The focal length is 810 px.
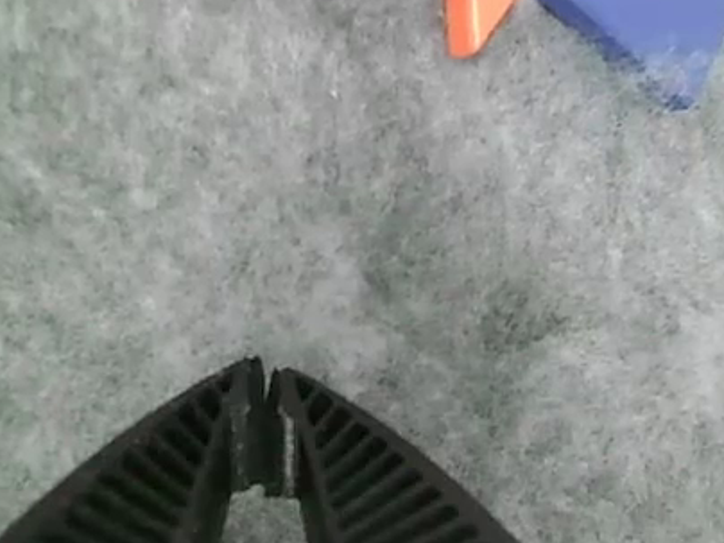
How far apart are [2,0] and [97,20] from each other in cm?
1.3

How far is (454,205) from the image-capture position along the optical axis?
153 mm

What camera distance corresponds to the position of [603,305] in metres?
0.170

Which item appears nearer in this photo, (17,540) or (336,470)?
(17,540)

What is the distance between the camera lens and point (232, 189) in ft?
0.432

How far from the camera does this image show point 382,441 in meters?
0.110

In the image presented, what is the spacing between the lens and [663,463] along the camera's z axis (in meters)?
0.180

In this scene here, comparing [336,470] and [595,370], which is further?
[595,370]

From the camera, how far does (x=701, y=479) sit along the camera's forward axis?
0.609 ft

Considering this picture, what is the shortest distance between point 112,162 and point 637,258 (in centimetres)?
11.1

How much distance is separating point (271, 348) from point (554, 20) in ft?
0.284

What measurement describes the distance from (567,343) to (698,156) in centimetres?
5.3

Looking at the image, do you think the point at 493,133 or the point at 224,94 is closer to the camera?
the point at 224,94

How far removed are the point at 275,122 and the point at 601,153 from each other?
0.073 m

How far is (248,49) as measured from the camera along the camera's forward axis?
13.2 centimetres

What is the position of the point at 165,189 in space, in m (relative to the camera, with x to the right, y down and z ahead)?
(-0.031, -0.013, 0.127)

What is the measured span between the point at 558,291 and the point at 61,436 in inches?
3.85

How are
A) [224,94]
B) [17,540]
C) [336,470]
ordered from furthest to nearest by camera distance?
[224,94] > [336,470] > [17,540]

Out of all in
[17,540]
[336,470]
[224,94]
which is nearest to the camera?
[17,540]

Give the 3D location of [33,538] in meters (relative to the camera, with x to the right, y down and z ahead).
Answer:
(-0.035, 0.028, 0.085)

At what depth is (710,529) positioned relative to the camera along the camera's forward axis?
0.617ft

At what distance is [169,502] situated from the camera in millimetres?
99

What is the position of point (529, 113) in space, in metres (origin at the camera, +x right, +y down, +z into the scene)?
(0.033, -0.031, 0.160)
